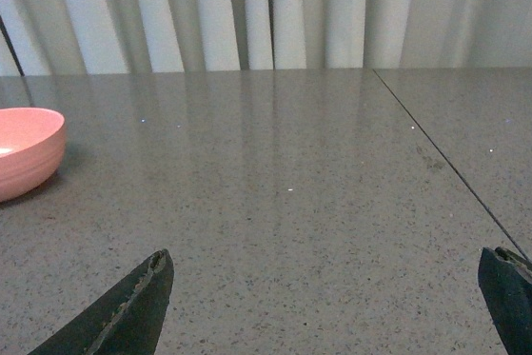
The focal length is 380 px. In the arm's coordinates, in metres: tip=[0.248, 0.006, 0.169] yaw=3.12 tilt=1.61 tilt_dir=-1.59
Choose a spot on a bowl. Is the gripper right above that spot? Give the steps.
Bowl: at (17, 152)
Going straight down, the gripper lands: below the image
Error right in the image: about -0.229 m
Error up in the image: about 0.201 m
Image right, in the arm's axes = (cos(yaw), sin(yaw)) = (cos(3.12), sin(3.12)) = (-1.000, 0.022)
Image up, in the arm's axes = (-sin(yaw), cos(yaw)) = (-0.022, -1.000)
Move = error right * image right + error up * image up = -0.229 * (-1.000, 0.022) + 0.201 * (-0.022, -1.000) = (0.225, -0.206) m
Target = tip + move = (0.248, 0.006) + (0.225, -0.206) = (0.473, -0.200) m
Distance to move = sqrt(0.225^2 + (-0.206)^2) = 0.305 m
Lined up (within 0.02 m)? 0.305 >= 0.02, so no
